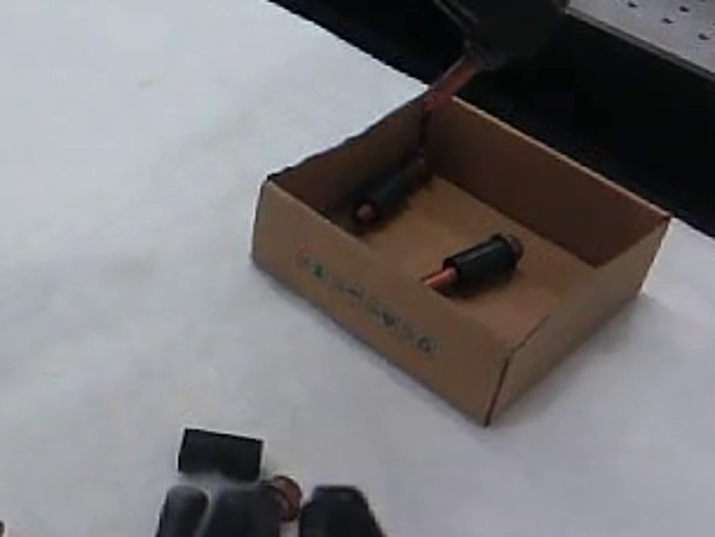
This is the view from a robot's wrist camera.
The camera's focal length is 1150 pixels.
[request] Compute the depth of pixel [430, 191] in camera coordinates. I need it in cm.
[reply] 65 centimetres
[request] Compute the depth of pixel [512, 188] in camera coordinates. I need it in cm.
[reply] 64 centimetres
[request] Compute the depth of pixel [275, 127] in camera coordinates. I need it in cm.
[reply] 67 centimetres
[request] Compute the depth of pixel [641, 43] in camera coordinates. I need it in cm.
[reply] 72 centimetres
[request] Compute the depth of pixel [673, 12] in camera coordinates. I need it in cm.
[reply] 75 centimetres
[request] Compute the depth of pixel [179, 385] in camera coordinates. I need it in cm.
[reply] 51 centimetres
